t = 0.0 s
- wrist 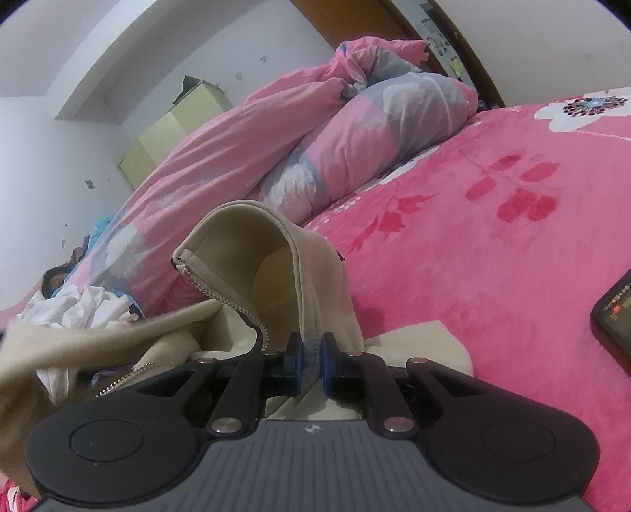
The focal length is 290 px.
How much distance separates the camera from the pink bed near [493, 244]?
17.8 centimeters
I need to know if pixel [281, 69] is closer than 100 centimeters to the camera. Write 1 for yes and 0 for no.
0
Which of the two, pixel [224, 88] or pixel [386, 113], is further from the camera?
Pixel [224, 88]
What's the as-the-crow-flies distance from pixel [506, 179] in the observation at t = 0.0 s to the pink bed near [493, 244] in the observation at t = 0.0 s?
12.7 centimeters
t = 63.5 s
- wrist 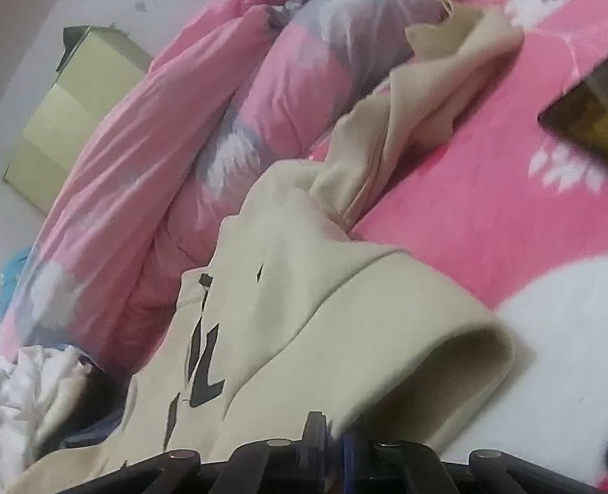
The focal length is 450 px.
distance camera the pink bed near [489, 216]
19.9 centimeters
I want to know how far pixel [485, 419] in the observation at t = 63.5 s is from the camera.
12.1 centimeters
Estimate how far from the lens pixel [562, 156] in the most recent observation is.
18.1 centimeters
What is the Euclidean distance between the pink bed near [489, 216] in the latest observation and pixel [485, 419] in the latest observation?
10.9 centimeters
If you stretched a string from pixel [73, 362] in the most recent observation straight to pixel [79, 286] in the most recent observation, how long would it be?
15.3 centimeters
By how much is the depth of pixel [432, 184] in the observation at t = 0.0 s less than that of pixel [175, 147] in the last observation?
36.4 centimeters
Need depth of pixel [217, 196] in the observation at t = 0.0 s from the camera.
58.8 centimeters
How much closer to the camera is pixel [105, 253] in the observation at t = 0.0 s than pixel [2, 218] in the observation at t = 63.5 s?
153.3 centimeters
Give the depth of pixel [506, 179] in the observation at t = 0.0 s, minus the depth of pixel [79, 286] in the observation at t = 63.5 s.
-48.1 centimeters
